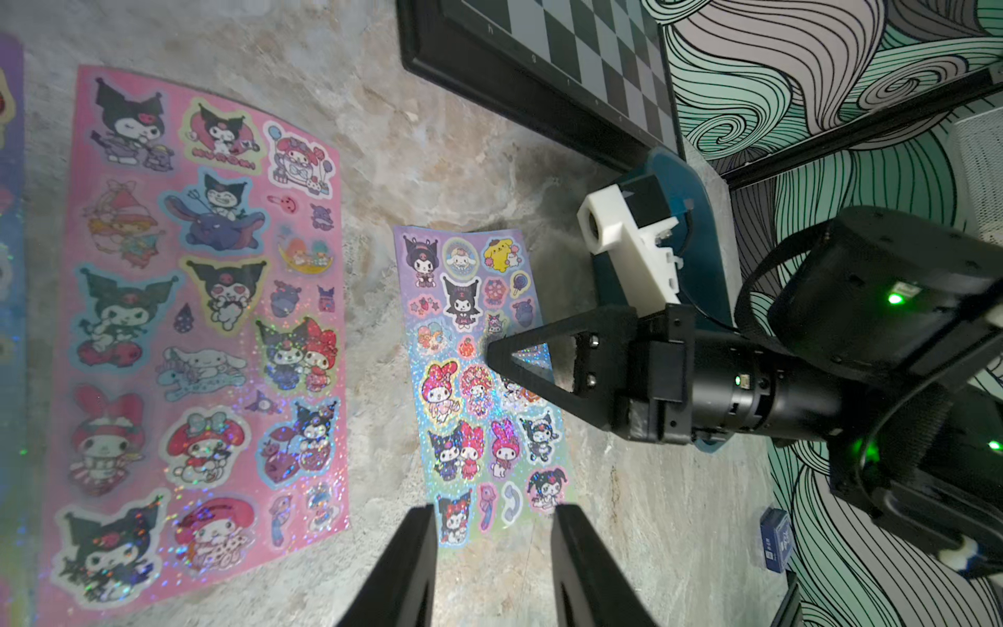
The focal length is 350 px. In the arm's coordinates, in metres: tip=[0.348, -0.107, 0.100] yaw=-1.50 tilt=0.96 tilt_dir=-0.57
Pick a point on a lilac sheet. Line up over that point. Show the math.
Lilac sheet: at (477, 413)
Where the gripper would land: (363, 474)
Offset right in the image: about 0.067 m
Offset up in the image: about 0.026 m
Image right, in the arm's axes = (cos(yaw), sin(yaw)) = (cos(-1.50), sin(-1.50)) = (0.071, -0.997)
Image up, in the arm's axes = (-sin(yaw), cos(yaw)) = (0.997, 0.071)
Move = offset right * image right + offset up * image up = 0.067 * (0.071, -0.997) + 0.026 * (0.997, 0.071) = (0.031, -0.065) m
Goal = tip + move = (0.348, -0.107) + (0.031, -0.065) = (0.379, -0.172) m
Length of the move = sqrt(0.031^2 + (-0.065)^2) = 0.072 m
Already lined up (within 0.02 m)? 0.072 >= 0.02, so no
